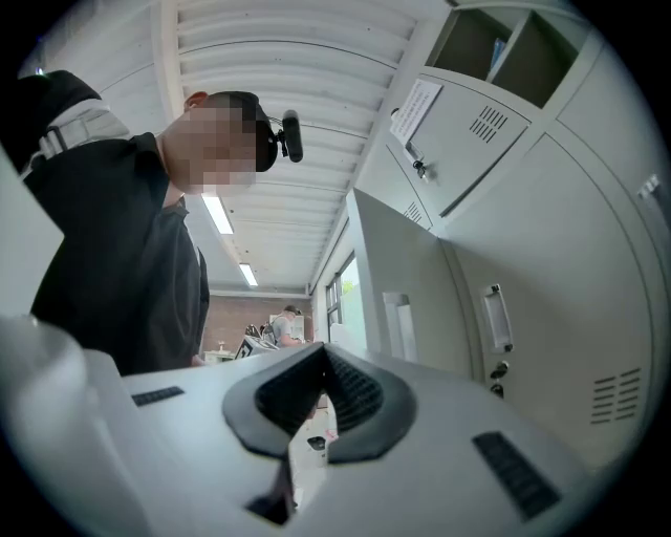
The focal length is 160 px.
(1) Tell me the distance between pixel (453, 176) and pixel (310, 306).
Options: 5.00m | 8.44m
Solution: 5.00m
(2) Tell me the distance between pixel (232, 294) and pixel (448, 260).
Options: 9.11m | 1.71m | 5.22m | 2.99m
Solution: 5.22m
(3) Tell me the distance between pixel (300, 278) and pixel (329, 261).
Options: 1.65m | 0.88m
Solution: 1.65m
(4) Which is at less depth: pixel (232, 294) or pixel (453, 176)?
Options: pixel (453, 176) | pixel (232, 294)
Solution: pixel (453, 176)
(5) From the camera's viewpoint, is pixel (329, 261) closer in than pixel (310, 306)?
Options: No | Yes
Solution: Yes
